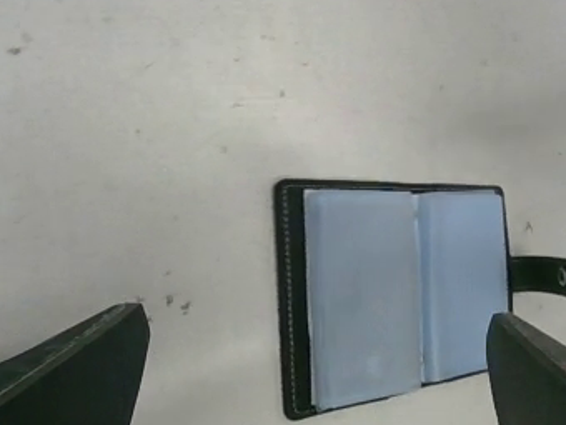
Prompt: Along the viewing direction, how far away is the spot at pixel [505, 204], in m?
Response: Depth: 0.372 m.

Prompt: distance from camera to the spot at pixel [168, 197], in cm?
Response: 25.6 cm or so.

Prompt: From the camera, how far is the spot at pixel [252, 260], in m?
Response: About 0.275 m from the camera.

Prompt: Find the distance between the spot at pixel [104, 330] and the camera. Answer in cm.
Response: About 12.7 cm from the camera.

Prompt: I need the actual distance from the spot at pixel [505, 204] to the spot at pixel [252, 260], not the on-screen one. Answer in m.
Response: It's about 0.173 m.

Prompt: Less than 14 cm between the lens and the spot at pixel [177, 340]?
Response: nope

